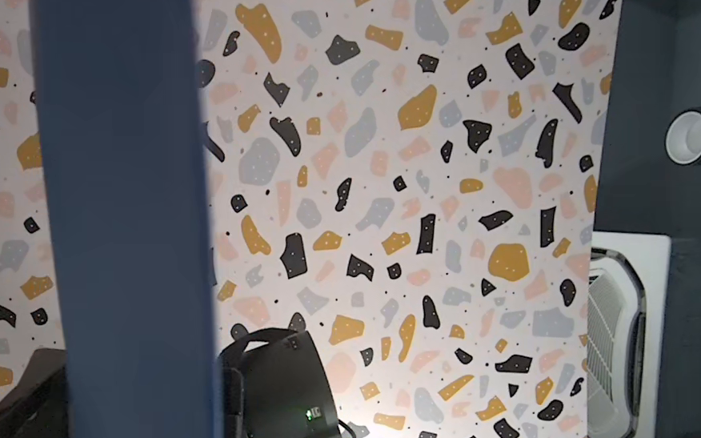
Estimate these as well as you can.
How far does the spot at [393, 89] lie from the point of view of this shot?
~31.0 inches.
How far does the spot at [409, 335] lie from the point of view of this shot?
~32.4 inches.
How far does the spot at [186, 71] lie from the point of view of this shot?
~2.8 inches.
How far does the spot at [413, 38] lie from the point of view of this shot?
~31.1 inches.
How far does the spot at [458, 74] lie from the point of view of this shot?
~32.1 inches.
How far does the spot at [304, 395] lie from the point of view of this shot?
~11.6 inches.
